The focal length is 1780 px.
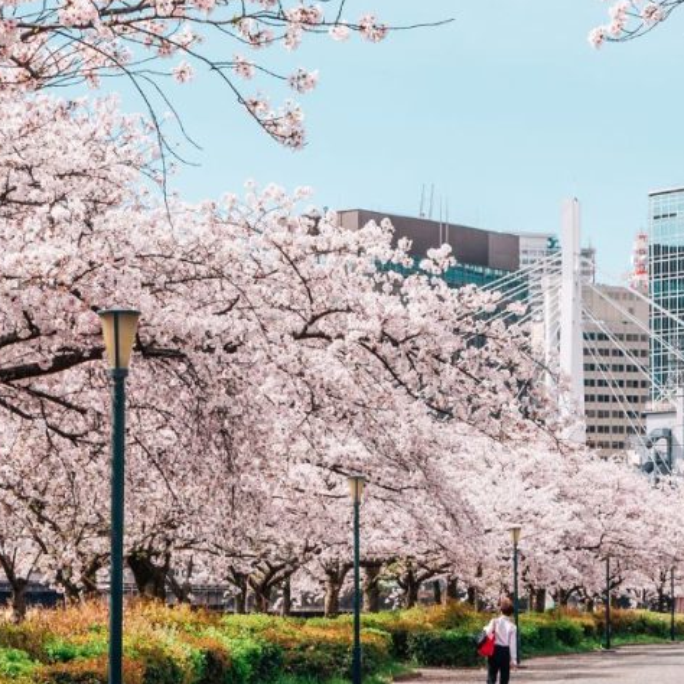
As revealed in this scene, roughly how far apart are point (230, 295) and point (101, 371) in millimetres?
1753

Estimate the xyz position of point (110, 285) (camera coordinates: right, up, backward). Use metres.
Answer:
(-2.36, 0.58, -18.31)

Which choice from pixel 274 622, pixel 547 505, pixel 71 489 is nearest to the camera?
pixel 71 489

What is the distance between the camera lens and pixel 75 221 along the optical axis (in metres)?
19.4

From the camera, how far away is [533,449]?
234ft

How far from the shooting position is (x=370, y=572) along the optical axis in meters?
59.4

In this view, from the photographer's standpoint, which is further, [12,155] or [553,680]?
[553,680]

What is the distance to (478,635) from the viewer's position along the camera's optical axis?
5477 cm

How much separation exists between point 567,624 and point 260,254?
51.7 m

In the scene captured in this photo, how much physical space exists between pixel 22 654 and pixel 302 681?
15812 mm

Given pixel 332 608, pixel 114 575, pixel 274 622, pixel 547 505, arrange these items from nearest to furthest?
pixel 114 575 → pixel 274 622 → pixel 332 608 → pixel 547 505

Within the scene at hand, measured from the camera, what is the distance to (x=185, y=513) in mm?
28247

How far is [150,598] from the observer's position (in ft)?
116

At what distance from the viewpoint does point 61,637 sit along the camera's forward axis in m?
23.1

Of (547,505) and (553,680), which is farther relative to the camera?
(547,505)

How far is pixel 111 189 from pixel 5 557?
92.5 ft

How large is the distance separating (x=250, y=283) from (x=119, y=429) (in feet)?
18.5

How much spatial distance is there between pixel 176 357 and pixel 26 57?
864 centimetres

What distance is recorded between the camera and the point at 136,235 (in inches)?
772

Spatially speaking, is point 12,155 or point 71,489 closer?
point 12,155

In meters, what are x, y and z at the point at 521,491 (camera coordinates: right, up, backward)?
(7.18, -5.97, -70.77)

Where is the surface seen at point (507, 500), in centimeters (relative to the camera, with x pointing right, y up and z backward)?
(650, -622, -6966)

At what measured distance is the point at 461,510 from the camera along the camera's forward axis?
95.8ft
